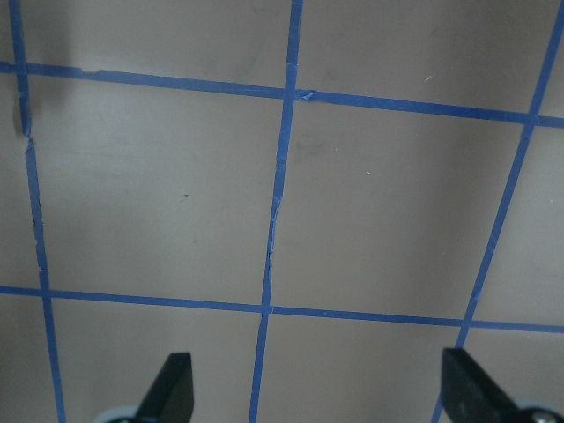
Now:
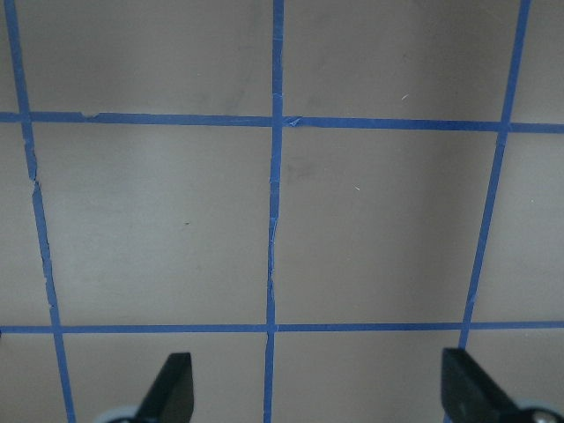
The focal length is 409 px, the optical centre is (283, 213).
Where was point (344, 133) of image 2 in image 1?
[359, 112]
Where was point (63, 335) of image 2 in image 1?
[52, 299]
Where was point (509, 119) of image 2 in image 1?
[538, 111]
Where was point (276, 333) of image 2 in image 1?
[270, 315]
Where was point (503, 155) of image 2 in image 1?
[527, 150]
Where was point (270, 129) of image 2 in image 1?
[281, 101]
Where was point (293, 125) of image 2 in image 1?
[306, 99]
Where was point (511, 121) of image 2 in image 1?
[540, 113]
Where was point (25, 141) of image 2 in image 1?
[20, 94]
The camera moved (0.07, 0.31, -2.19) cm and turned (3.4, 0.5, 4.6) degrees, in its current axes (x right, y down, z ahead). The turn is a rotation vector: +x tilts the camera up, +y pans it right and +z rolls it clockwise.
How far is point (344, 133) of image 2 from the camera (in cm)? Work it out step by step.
Match in image 1: (359, 112)
Lens distortion: small
With the camera's turn undone = (359, 112) rotated by (-3.4, -0.5, -4.6) degrees = (347, 132)
Shift in x = 347 - 344 = 3 px, too small to triangulate
Depth by eye ≈ 41.7 cm
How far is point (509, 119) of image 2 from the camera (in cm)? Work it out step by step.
Match in image 1: (538, 111)
Lens distortion: small
With the camera's turn undone = (538, 111) rotated by (-3.4, -0.5, -4.6) degrees = (522, 117)
Shift in x = 522 - 509 = 13 px
Pixels from centre = 522 - 283 = 239 px
Depth = (focal length · move right - pixels from centre · move ahead) / shift = (409 · 0.07 - 239 · (-2.19)) / 13 = (28.63 - (-523.41)) / 13 = 552.04 / 13 = 42.5 cm
